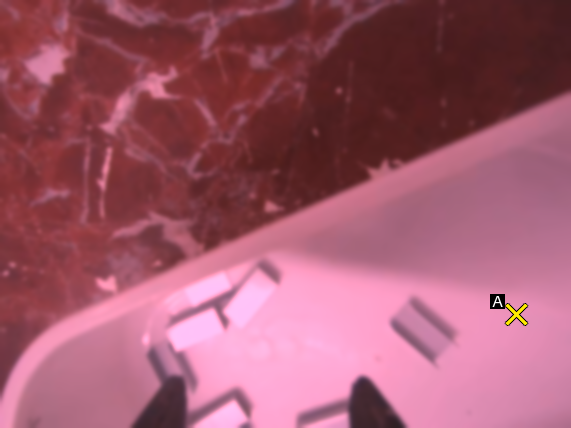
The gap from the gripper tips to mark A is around 120 millimeters.
